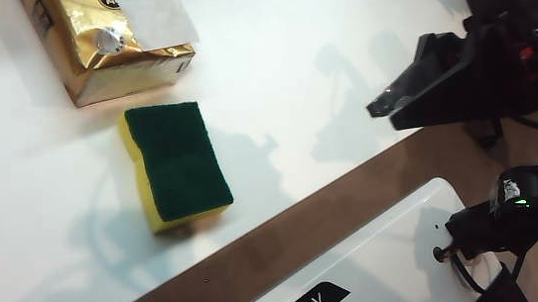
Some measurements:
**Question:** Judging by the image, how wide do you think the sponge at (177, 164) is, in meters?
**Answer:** about 0.070 m

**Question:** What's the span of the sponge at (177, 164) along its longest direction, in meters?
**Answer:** about 0.104 m

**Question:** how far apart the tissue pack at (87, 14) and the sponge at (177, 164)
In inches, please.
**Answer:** about 5.5 in

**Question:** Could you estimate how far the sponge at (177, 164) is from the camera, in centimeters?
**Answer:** about 39.0 cm

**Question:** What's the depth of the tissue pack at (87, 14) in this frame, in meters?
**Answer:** about 0.358 m

